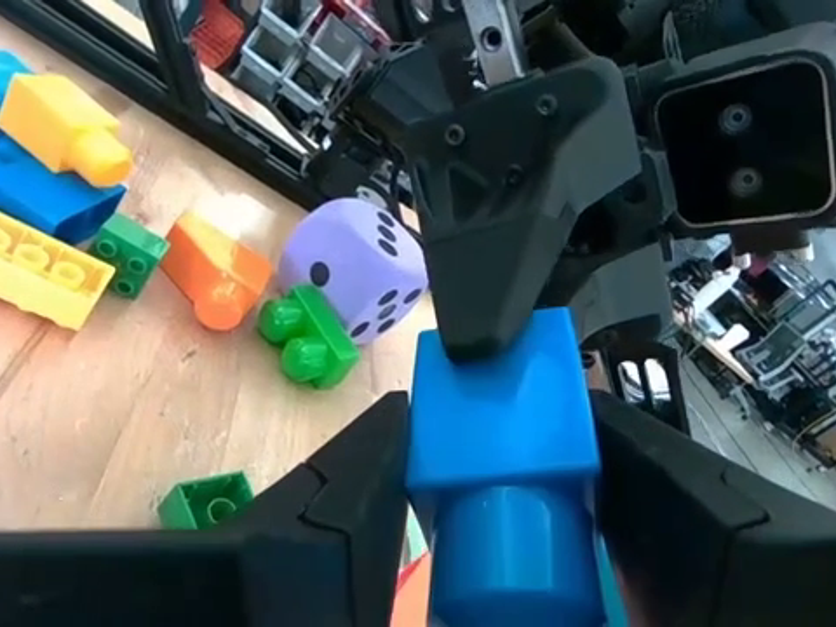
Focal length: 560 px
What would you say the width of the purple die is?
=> ~9.4 centimeters.
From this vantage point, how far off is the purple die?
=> ~36.2 centimeters.
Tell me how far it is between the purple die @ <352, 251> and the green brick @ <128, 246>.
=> ~12.9 centimeters.
